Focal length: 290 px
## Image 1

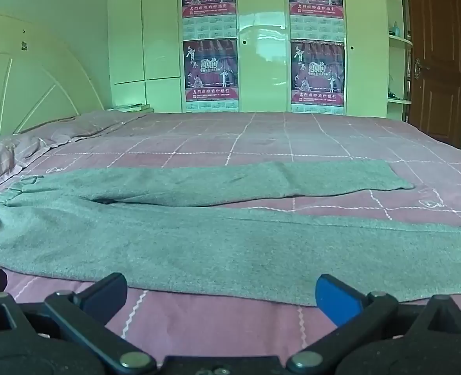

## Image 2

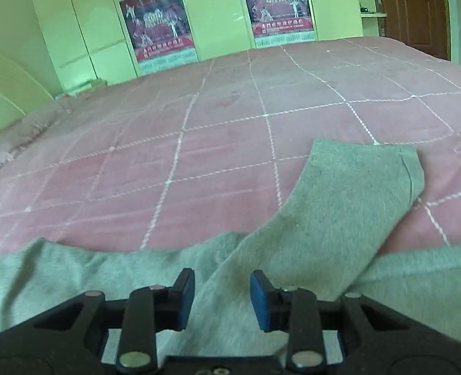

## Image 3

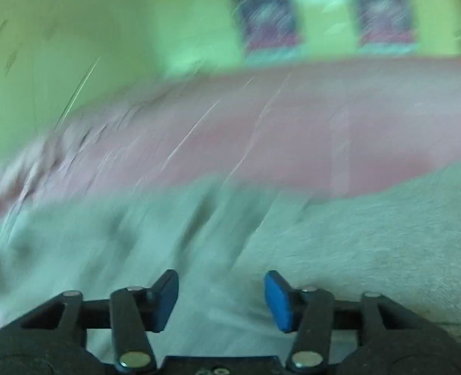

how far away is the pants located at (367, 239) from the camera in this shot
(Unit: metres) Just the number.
0.223
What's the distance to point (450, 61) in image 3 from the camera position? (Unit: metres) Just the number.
0.946
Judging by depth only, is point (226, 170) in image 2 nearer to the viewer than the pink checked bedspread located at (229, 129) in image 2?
yes
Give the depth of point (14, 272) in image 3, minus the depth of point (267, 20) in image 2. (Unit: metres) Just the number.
-1.303
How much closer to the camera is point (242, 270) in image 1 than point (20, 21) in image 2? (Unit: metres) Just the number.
0.978
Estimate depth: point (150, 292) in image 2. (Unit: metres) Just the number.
0.090
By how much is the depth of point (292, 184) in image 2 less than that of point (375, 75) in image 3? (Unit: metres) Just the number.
0.482
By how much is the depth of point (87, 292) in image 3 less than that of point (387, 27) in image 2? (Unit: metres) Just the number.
1.646
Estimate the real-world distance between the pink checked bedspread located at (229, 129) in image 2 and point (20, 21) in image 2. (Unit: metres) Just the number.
1.789
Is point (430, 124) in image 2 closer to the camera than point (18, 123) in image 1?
yes
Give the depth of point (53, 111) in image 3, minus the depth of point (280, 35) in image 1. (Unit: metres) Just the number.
-0.739
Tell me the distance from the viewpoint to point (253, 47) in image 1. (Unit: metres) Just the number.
1.863
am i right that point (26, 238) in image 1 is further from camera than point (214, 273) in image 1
yes
